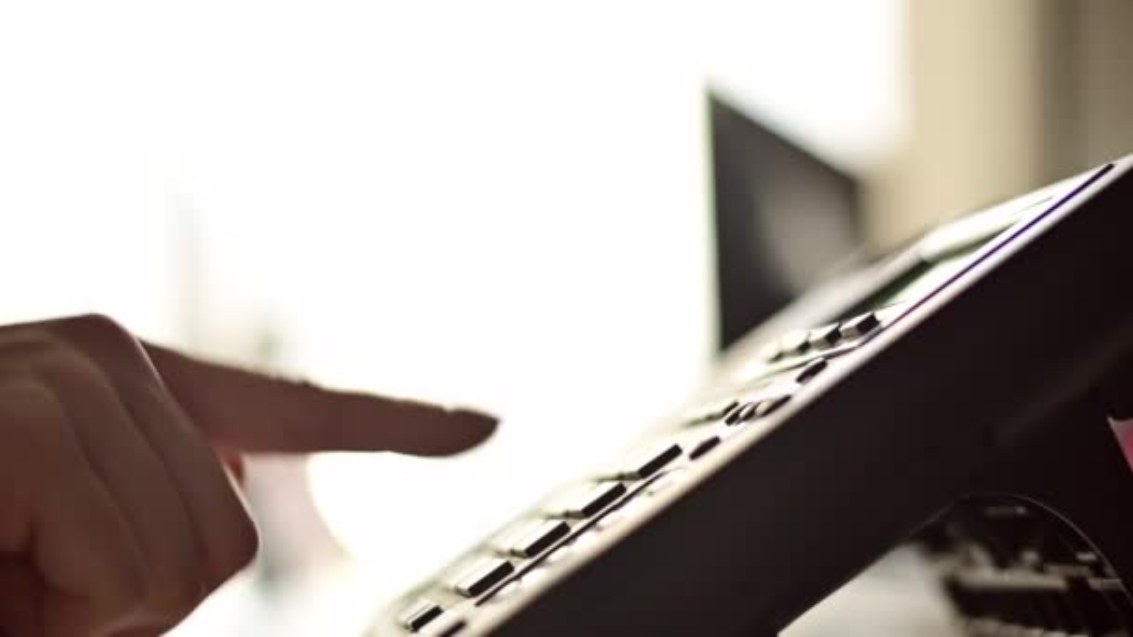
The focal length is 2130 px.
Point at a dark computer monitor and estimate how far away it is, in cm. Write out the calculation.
Location: (772, 218)
Edges: (768, 127), (776, 310)
Apparent size = sqrt((776 - 768)^2 + (310 - 127)^2) = 183 px
Real size: about 22.0 cm
Distance = focal length * real size / apparent size = 2130 * 22.0 / 183 = 256.1 cm
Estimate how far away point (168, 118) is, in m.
2.590
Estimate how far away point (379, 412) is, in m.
1.003
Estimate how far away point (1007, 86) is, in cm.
250.4
